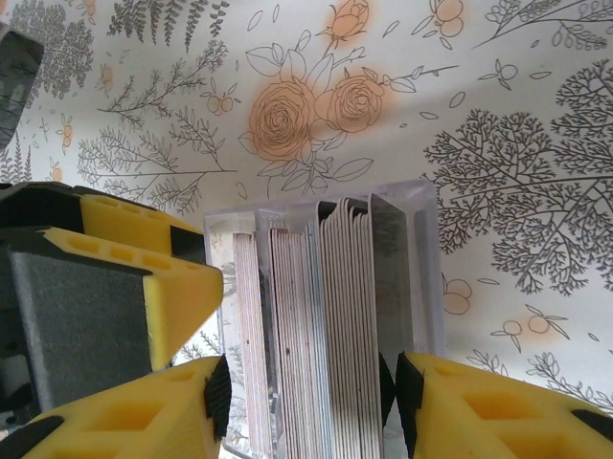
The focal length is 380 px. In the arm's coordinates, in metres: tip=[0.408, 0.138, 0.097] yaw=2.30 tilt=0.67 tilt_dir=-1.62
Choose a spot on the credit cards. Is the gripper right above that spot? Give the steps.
Credit cards: pixel (321, 316)
Spot straight below the gripper: (336, 356)
Gap right in the picture: about -0.006 m
Gap up in the picture: about 0.010 m
Picture right, in the arm's axes = (cos(yaw), sin(yaw)) = (cos(2.30), sin(2.30)) = (-0.666, 0.746)
Picture up, in the arm's axes = (-sin(yaw), cos(yaw)) = (-0.746, -0.666)
Move = gap right * picture right + gap up * picture up = -0.006 * (-0.666, 0.746) + 0.010 * (-0.746, -0.666) = (-0.003, -0.011) m
Goal = tip + move = (0.408, 0.138) + (-0.003, -0.011) = (0.405, 0.127) m
Length of the move = sqrt((-0.003)^2 + (-0.011)^2) = 0.011 m
Lined up (within 0.02 m)? 0.011 < 0.02, so yes
